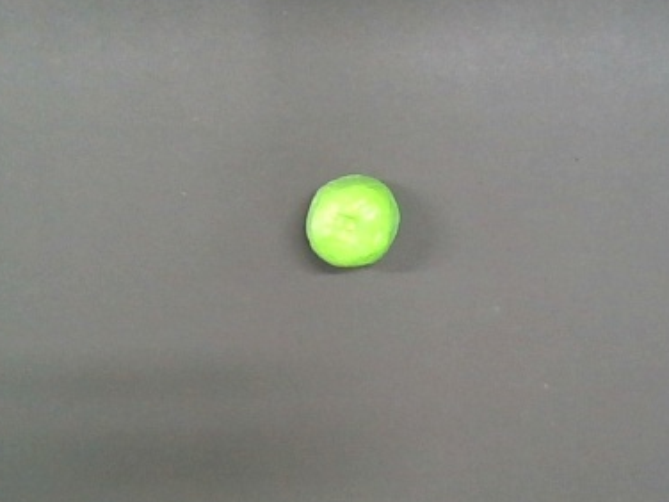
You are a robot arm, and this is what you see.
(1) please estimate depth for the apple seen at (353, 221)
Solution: 0.524 m
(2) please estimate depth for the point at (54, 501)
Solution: 0.652 m
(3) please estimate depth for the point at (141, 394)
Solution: 0.633 m
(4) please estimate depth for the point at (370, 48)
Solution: 0.580 m
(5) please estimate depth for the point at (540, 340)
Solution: 0.601 m
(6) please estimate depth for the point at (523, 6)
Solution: 0.567 m
